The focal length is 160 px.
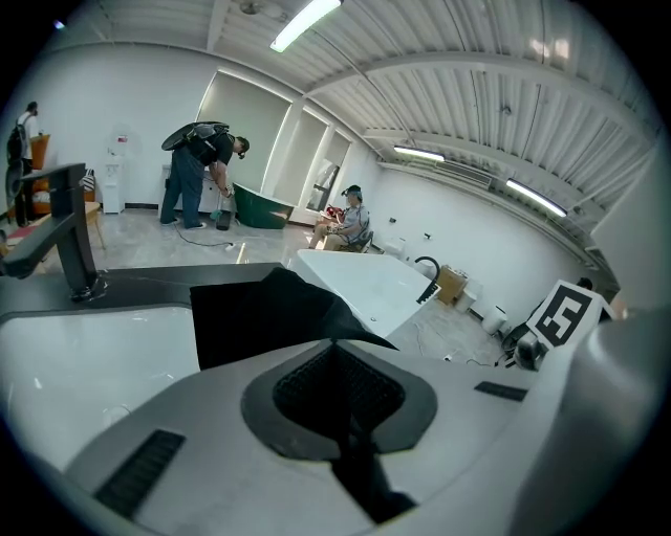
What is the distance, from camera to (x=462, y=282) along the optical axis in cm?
279.4

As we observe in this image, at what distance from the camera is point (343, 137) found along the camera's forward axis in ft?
11.491

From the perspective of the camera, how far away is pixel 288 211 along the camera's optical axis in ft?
10.182

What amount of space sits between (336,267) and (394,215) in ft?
13.711

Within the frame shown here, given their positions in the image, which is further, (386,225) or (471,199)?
(386,225)

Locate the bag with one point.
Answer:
[262,313]

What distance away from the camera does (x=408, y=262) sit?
13.362 feet

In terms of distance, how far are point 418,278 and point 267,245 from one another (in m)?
2.092

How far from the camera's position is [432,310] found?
2.489 m

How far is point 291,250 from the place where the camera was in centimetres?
249.1

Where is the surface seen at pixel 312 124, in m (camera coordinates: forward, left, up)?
(2.850, 0.444, 3.174)

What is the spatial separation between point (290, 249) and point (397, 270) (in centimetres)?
169.6

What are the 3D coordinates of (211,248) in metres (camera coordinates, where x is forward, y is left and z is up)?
(1.605, 1.443, 0.187)

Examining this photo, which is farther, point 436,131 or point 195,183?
point 436,131

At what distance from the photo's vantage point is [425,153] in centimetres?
259.6

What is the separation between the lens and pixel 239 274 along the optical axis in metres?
0.292

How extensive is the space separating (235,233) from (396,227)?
412.5 cm

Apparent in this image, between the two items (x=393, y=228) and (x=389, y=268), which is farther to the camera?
(x=393, y=228)
